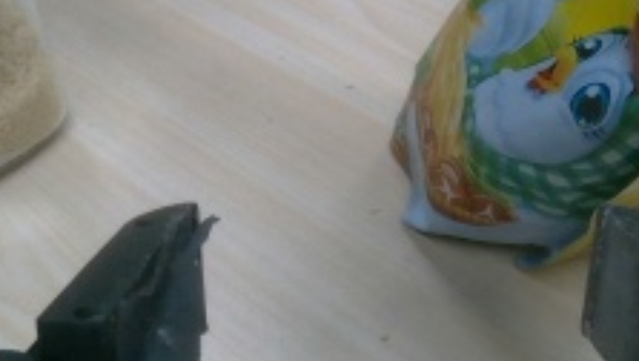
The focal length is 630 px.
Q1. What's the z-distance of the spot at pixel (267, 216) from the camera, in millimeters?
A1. Somewhere near 203 mm.

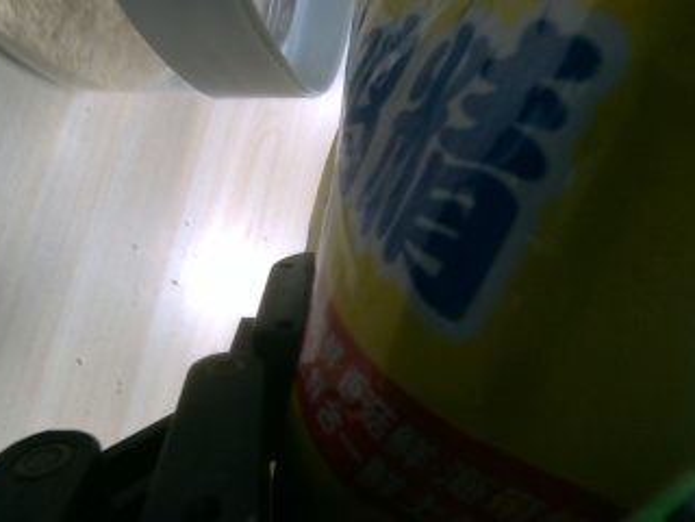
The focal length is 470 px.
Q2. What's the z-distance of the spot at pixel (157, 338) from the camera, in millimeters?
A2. Somewhere near 257 mm.

